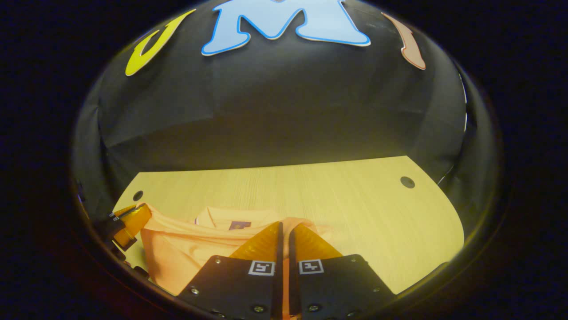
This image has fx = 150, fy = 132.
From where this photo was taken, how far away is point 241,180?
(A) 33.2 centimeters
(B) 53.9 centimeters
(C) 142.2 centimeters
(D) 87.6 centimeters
(A)

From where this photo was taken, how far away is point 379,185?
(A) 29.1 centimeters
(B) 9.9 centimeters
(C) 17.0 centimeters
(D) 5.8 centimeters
(A)

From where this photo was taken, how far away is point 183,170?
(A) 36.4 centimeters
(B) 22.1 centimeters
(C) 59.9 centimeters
(A)

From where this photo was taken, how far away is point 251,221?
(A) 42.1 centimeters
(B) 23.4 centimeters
(B)

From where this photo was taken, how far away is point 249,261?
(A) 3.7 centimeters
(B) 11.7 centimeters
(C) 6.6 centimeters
(C)

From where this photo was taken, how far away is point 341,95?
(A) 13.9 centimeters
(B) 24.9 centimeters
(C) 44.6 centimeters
(B)

